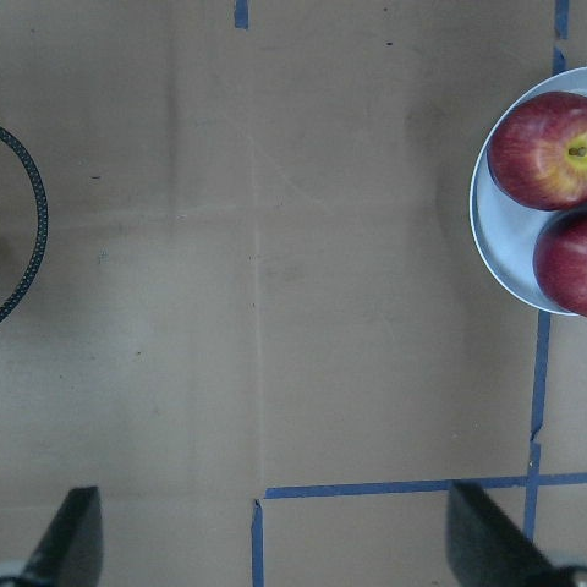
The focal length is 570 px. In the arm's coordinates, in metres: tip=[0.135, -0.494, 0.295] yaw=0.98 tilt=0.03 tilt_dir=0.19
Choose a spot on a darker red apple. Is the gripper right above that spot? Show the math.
Darker red apple: pixel (575, 253)
Where the gripper would land: (240, 322)
Gap right in the picture: about 0.232 m
Gap up in the picture: about 0.051 m
Picture right, in the arm's axes = (cos(yaw), sin(yaw)) = (cos(0.98), sin(0.98)) = (0.557, 0.830)
Picture up, in the arm's axes = (-sin(yaw), cos(yaw)) = (-0.830, 0.557)
Move = gap right * picture right + gap up * picture up = 0.232 * (0.557, 0.830) + 0.051 * (-0.830, 0.557) = (0.087, 0.221) m
Target = tip + move = (0.135, -0.494) + (0.087, 0.221) = (0.222, -0.273) m
Length of the move = sqrt(0.087^2 + 0.221^2) = 0.238 m
Lined up (within 0.02 m)? 0.238 >= 0.02, so no
